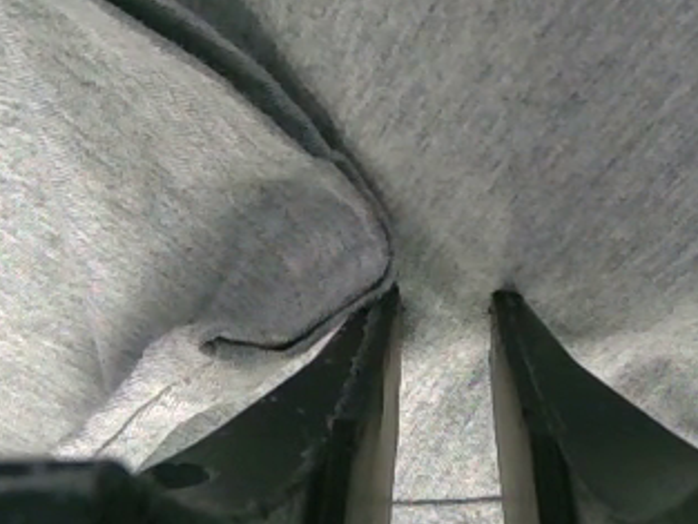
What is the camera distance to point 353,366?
111 mm

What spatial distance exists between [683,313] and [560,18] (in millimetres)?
55

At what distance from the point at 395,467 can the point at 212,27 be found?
0.093 metres

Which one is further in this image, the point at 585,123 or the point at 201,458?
the point at 585,123

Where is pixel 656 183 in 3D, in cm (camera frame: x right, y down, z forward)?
(4.4, -1.1, 12.1)

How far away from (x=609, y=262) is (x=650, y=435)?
0.166ft

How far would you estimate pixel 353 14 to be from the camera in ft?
0.380

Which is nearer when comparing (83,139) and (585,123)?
(585,123)

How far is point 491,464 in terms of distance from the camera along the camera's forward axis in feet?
0.553

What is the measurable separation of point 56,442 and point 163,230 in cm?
6.9

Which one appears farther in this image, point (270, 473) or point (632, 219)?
point (632, 219)

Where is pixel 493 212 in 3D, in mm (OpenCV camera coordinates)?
(22, -8, 132)

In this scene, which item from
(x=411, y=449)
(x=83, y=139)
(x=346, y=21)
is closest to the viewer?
(x=346, y=21)

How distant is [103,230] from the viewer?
0.155 m

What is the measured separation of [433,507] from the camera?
17.8cm

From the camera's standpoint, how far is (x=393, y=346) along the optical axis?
5.58 inches

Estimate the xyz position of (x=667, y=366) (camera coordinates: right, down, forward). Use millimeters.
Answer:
(57, 19, 151)

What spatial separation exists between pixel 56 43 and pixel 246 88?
29mm

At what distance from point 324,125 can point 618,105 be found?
1.68 inches

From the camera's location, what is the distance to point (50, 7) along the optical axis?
0.410 ft

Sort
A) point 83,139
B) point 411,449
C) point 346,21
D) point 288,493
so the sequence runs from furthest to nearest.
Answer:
point 411,449, point 83,139, point 346,21, point 288,493

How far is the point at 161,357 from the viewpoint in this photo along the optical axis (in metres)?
0.171

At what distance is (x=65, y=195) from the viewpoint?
0.151m
